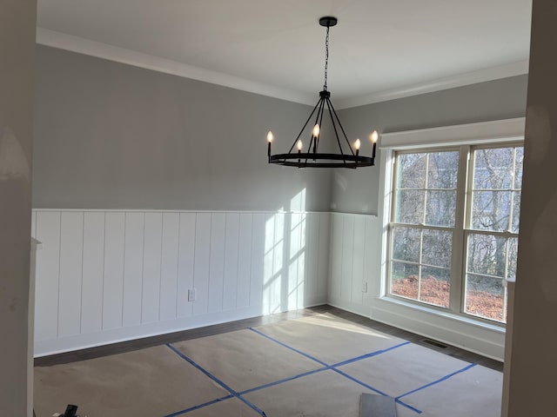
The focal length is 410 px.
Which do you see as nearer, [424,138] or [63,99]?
[63,99]

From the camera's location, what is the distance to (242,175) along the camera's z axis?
4430 mm

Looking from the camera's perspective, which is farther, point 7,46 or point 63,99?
point 63,99

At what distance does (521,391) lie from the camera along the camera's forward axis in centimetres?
113

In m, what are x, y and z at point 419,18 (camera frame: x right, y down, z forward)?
(0.93, -1.25, 2.73)

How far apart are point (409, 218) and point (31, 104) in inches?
166

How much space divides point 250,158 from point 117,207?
1.48 meters

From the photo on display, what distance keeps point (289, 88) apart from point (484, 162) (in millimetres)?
2159

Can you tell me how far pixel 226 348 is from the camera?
11.8 feet

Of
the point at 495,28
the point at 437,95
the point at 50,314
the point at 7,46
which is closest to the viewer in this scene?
the point at 7,46

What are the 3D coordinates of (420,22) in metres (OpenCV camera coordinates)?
(0.95, -1.25, 2.78)

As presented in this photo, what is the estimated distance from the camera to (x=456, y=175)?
13.3 feet

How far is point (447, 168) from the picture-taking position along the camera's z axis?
4.14m

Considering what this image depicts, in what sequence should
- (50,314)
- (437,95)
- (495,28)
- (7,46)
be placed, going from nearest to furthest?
(7,46)
(495,28)
(50,314)
(437,95)

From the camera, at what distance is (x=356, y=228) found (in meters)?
4.90

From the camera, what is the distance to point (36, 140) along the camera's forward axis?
10.7ft

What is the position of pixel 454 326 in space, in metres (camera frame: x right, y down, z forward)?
(1.68, 1.12, 3.95)

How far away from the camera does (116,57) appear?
3582mm

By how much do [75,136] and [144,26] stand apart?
3.59 feet

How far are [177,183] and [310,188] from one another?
5.68ft

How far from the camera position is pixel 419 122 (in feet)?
14.0

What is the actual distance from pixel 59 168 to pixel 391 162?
3.28 meters

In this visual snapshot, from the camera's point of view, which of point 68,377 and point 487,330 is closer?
point 68,377
